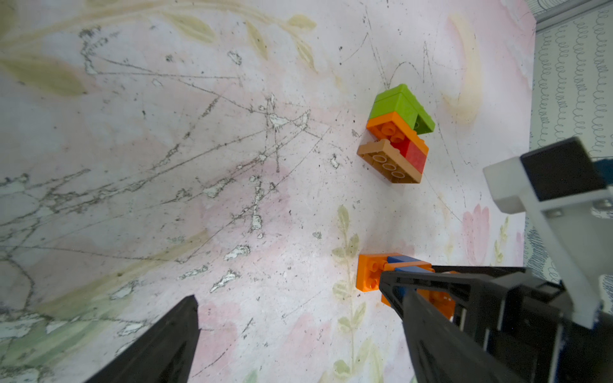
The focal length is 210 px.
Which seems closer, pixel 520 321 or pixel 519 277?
pixel 520 321

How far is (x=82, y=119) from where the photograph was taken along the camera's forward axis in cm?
11.1

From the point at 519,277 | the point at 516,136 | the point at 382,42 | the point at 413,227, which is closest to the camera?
the point at 519,277

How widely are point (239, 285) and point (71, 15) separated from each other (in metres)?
0.17

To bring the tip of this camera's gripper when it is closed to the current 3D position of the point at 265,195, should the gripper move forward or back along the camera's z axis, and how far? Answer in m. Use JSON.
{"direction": "forward", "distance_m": 0.069}

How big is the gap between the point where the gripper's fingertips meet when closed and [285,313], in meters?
0.09

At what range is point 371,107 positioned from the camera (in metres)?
0.23

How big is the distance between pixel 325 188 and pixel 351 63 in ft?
0.39

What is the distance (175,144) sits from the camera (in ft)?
0.44

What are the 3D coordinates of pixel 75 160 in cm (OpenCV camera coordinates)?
(-11.6, -1.2, 11.0)

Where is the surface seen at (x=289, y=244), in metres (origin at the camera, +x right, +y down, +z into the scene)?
(-0.010, 0.045, 0.176)

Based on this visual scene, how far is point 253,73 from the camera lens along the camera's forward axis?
6.28 inches

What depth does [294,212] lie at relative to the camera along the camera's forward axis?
0.18 meters

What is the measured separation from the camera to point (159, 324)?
76 millimetres

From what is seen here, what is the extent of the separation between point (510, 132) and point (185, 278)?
1.987 ft

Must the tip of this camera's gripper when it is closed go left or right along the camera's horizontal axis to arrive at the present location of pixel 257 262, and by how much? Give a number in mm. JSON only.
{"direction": "left", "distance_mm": 34}

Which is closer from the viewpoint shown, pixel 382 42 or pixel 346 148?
pixel 346 148

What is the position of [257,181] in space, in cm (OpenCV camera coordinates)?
(-3.3, -0.4, 16.2)

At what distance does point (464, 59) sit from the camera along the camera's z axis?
1.089 feet

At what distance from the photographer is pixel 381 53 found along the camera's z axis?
0.765ft

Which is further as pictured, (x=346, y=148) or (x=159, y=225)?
(x=346, y=148)

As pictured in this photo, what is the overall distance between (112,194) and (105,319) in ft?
0.21

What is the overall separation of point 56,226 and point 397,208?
27.2 cm

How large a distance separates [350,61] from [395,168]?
10.8 centimetres

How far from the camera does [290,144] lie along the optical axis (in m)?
0.18

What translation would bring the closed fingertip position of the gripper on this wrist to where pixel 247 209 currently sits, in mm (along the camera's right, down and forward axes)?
(-40, -35, 62)

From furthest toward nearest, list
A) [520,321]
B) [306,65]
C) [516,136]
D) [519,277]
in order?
[516,136], [306,65], [519,277], [520,321]
